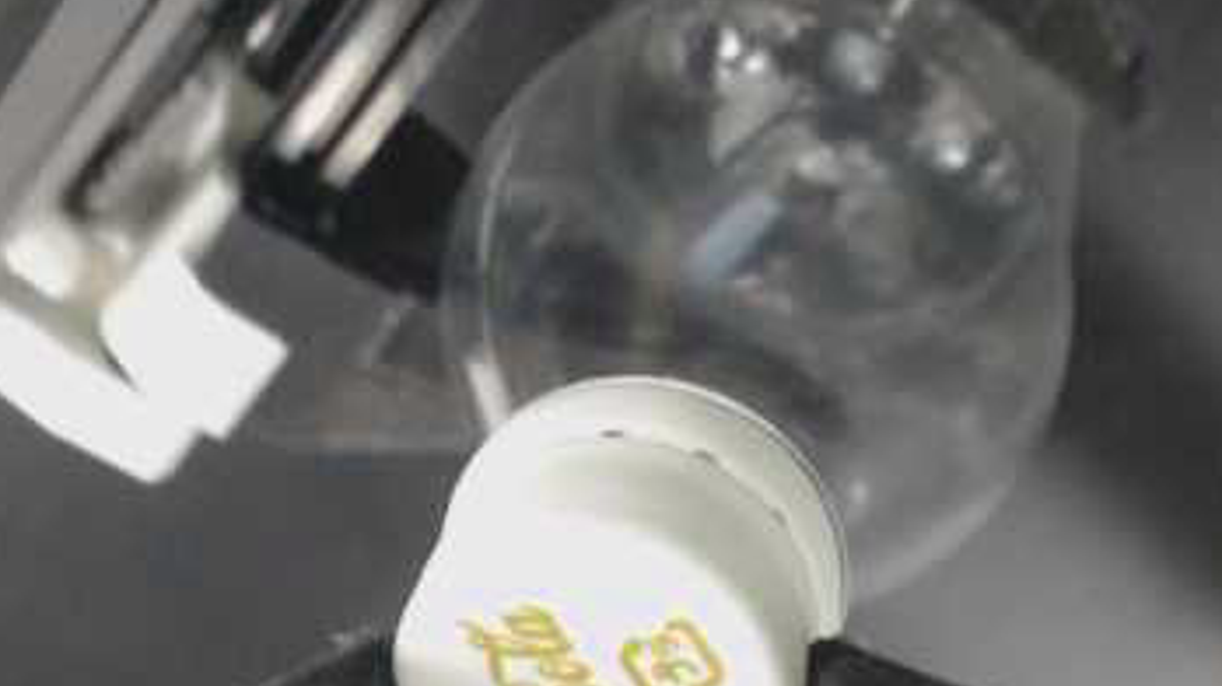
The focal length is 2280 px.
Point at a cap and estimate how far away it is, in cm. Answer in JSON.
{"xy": [632, 586], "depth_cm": 15.6}
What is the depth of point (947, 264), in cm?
23.1
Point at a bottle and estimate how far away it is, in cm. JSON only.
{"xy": [754, 306], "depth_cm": 22.2}
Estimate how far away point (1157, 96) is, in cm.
32.0
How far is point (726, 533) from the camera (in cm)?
15.8
